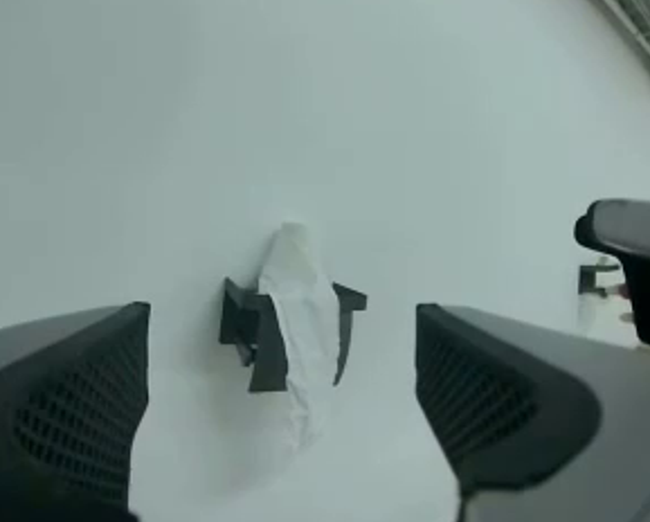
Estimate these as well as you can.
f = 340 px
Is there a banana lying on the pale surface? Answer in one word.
No
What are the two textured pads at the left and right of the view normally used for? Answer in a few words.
Gripping objects
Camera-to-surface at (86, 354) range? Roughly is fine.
about 62 millimeters
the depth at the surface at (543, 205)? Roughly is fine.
about 880 millimeters
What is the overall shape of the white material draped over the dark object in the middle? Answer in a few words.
A long, narrow strip
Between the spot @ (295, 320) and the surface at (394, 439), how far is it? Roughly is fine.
about 433 millimeters
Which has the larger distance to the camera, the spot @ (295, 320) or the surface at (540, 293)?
the surface at (540, 293)
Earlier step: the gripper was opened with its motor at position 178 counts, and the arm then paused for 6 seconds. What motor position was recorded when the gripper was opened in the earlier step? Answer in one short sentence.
The motor position was 178 counts.
